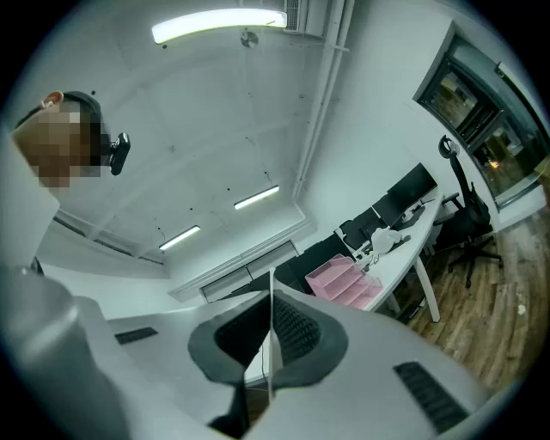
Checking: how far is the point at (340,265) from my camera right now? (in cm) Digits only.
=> 76.3
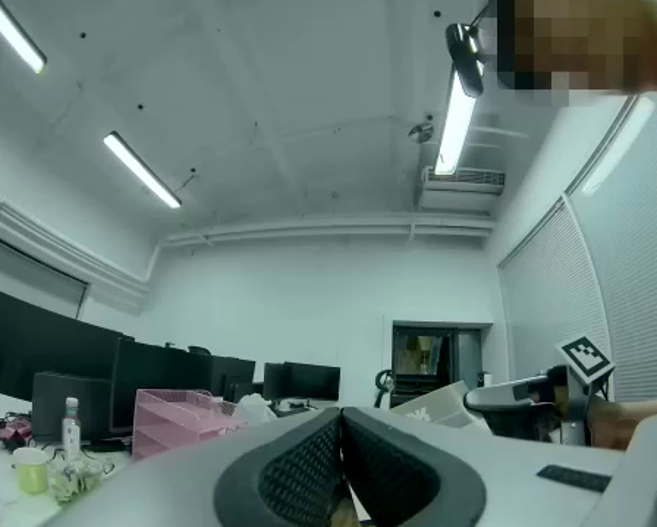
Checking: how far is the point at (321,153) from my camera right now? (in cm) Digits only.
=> 242.9
